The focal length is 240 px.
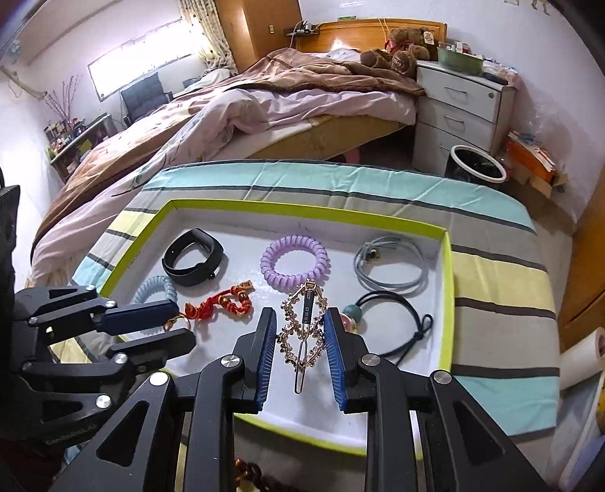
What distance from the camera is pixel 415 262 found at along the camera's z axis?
0.173m

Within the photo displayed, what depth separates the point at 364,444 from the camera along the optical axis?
9.6cm

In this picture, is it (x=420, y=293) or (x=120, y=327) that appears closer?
(x=120, y=327)

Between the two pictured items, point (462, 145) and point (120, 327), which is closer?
point (120, 327)

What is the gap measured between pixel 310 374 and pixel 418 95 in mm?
1110

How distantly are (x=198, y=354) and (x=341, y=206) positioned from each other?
0.607 feet

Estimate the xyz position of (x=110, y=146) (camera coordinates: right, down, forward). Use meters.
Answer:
(-1.221, -0.656, 1.055)

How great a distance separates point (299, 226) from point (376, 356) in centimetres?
14.2

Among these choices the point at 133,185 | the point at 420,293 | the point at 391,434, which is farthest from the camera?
the point at 133,185

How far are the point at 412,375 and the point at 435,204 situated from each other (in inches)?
7.66

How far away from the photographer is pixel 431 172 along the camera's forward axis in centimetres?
103.8

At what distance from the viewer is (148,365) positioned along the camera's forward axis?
0.311 feet

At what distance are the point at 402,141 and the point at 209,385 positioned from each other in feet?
4.814

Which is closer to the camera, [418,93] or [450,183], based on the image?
[450,183]

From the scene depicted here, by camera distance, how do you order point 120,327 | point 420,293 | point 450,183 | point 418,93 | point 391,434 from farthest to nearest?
point 418,93 → point 450,183 → point 420,293 → point 120,327 → point 391,434

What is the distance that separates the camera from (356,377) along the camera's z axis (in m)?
0.072

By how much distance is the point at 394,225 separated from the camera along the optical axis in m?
0.171

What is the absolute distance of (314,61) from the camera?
1.167 metres

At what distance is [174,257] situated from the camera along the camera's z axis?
0.217 metres

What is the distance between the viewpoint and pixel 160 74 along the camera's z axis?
1.748 meters

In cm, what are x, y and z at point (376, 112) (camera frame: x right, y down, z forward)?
(28.6, -51.6, 78.1)

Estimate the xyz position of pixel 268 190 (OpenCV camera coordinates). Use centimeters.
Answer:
(-4.0, -6.4, 26.9)

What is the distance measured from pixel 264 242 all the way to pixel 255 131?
60.5 cm
